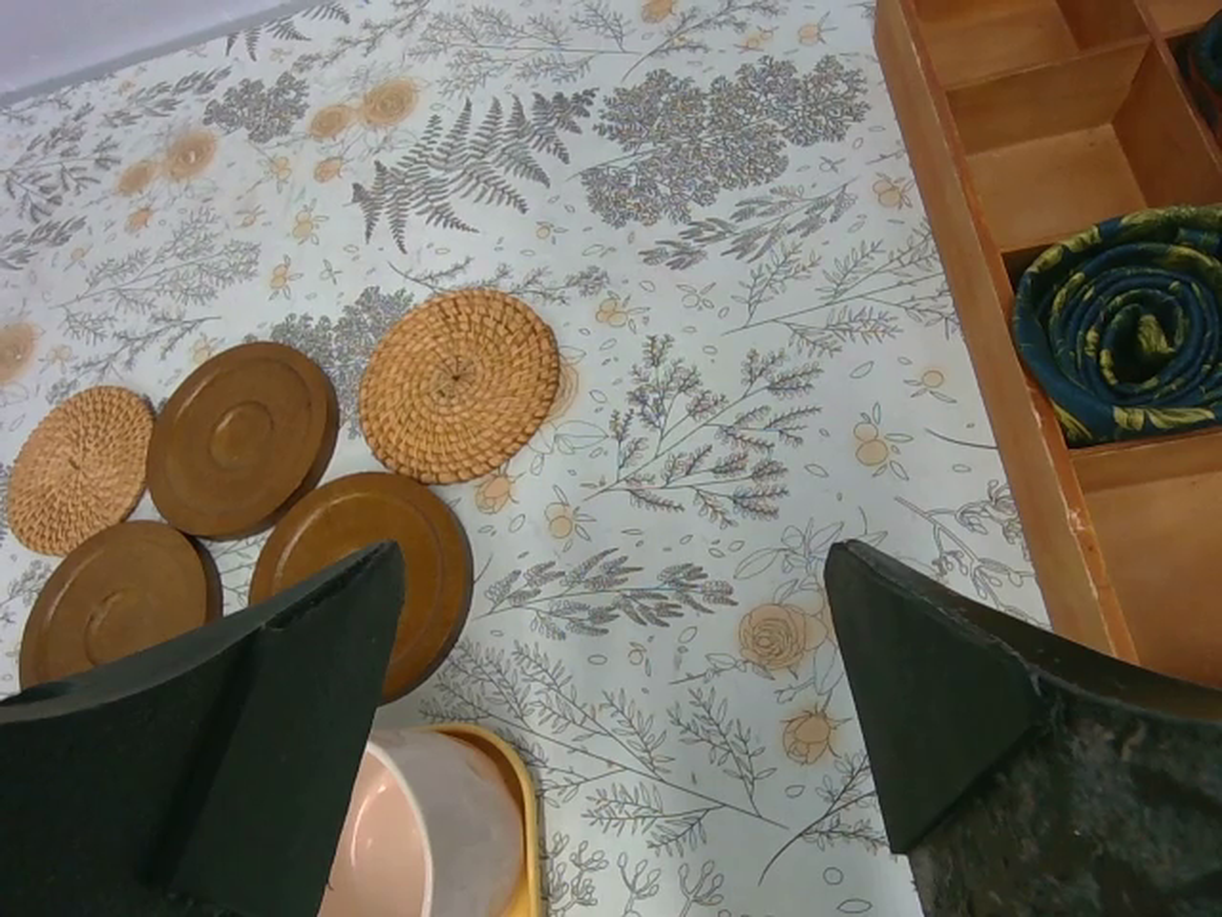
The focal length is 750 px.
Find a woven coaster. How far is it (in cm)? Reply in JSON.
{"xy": [461, 381], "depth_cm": 37.2}
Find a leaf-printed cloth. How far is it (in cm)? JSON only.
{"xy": [1117, 306], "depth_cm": 27.2}
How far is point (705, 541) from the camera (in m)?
0.320
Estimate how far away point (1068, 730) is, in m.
0.071
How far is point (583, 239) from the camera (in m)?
0.390
